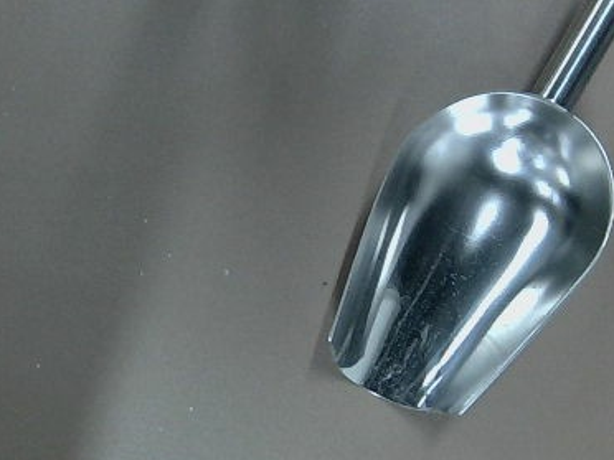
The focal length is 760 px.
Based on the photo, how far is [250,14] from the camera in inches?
13.84

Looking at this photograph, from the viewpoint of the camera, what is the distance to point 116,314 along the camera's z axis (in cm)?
34.1

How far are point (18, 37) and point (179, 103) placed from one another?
77 mm

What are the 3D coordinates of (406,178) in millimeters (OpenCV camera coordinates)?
(43, -22, 329)

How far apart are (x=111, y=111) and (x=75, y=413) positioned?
13.7 cm

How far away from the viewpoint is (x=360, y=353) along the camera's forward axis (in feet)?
1.132

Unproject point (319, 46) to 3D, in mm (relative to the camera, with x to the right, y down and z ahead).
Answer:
(6, -85, 355)

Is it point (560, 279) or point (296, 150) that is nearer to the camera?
point (560, 279)

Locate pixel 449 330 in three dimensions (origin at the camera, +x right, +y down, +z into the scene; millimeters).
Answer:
(63, 44, 337)

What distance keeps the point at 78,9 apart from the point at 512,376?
0.860ft

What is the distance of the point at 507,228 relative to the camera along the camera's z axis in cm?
33.4

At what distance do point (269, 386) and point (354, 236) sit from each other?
7.9 cm

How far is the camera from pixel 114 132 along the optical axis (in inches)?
13.48

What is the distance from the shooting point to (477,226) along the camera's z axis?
33.5cm

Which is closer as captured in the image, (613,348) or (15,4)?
(15,4)

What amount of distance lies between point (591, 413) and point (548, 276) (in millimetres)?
81

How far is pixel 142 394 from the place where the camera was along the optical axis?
34.1cm

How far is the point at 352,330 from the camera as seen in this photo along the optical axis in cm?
34.4

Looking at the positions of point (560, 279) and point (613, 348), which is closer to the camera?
point (560, 279)

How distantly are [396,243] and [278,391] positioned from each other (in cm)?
8.7

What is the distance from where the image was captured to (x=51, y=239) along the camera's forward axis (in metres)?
0.338
